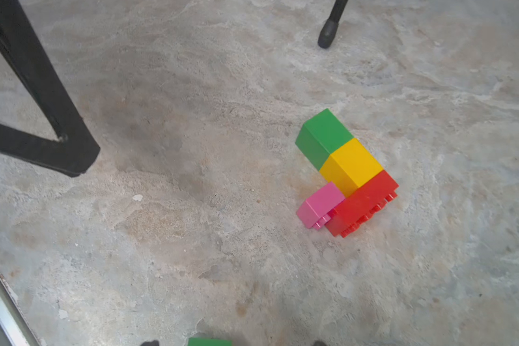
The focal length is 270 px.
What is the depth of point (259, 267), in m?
0.24
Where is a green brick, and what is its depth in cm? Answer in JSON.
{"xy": [322, 135], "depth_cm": 25.6}
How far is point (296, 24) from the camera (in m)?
0.36
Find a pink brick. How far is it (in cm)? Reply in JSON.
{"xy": [325, 199], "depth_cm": 23.3}
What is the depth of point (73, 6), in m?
0.36
